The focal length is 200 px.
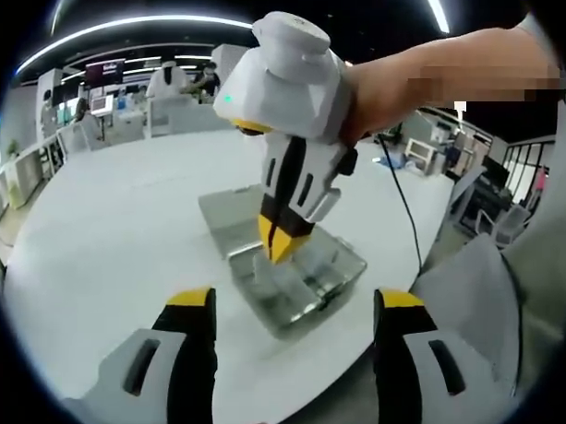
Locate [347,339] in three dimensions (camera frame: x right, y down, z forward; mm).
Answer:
(81, 165, 203)

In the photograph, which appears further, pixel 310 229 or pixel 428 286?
pixel 428 286

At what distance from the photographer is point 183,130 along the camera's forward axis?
0.955 m

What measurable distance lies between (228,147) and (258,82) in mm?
780

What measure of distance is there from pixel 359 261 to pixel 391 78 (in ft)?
0.780

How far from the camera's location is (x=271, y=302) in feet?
0.791

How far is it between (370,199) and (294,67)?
0.554m

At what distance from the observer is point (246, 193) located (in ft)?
1.119

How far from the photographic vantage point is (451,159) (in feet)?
10.881

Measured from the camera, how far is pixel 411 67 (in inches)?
3.30

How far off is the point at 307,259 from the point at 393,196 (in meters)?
0.476

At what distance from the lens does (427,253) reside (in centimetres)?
36.6

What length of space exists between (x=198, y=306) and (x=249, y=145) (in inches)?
33.83

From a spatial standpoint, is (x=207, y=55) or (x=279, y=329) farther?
(x=207, y=55)

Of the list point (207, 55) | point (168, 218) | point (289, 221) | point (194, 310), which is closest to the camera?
point (194, 310)

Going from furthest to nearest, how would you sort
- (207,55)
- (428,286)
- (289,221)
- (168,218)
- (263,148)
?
(207,55) → (263,148) → (168,218) → (428,286) → (289,221)

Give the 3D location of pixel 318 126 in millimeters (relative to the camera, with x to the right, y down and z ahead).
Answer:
(20, -48, 103)

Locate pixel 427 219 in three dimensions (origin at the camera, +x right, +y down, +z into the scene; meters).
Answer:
(0.470, 0.029, 0.511)

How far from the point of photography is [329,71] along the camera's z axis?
0.082 m

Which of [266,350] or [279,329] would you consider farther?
[279,329]

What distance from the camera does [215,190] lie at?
1.533ft

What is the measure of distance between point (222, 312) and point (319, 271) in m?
0.162

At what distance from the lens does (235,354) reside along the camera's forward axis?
0.174 m
